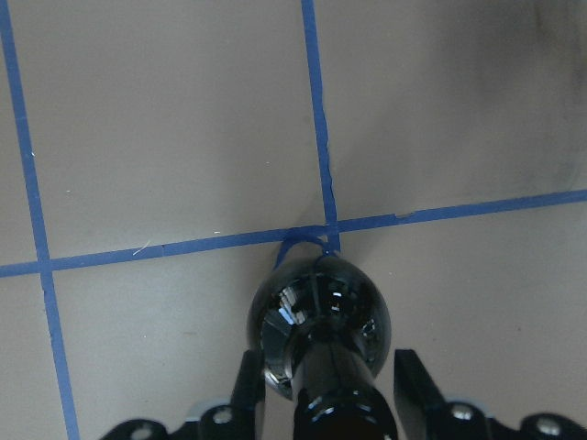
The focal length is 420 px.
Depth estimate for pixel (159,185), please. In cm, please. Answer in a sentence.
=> The distance from the camera to pixel (159,185) is 35.1cm.
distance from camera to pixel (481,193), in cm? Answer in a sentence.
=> From the lens, pixel (481,193) is about 36.1cm away.
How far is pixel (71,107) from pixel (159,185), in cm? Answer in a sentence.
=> distance from pixel (71,107) to pixel (159,185) is roughly 9.4cm
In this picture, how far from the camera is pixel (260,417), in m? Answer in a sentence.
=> Pixel (260,417) has a depth from the camera of 0.137m.
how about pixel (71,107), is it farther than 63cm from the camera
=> No
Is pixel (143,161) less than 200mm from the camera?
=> No
